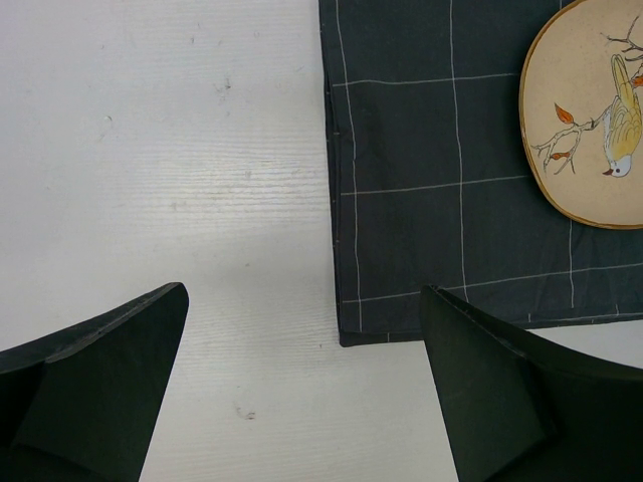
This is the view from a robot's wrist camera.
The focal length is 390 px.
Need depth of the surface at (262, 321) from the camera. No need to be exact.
33 centimetres

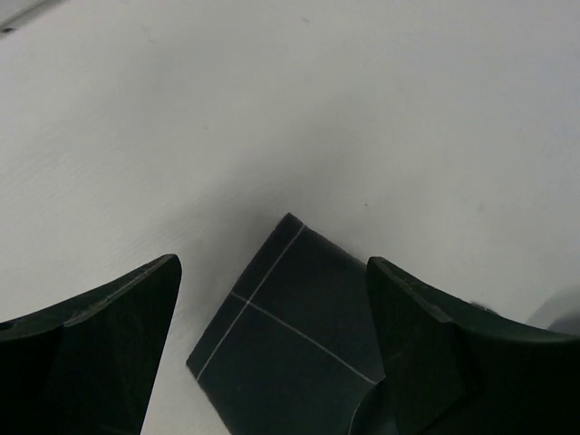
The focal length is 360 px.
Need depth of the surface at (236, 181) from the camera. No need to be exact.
22 centimetres

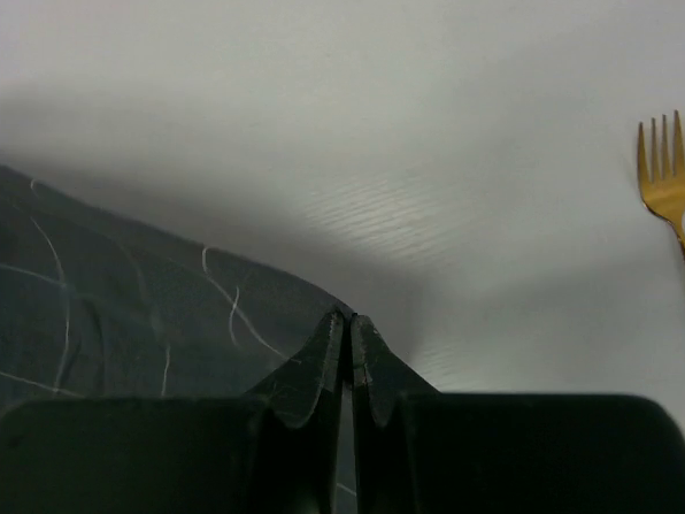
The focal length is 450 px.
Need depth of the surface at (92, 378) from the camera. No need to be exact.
34 centimetres

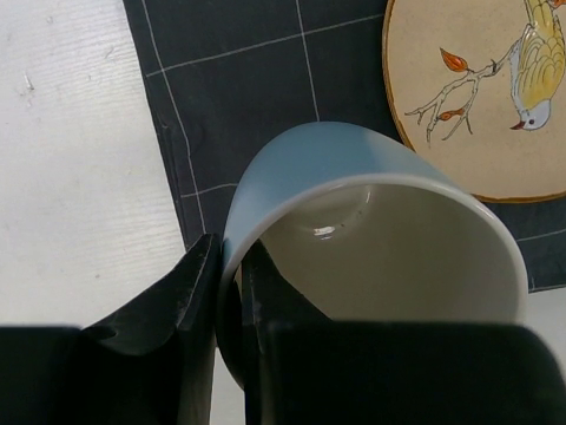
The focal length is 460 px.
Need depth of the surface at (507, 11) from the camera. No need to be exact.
30 centimetres

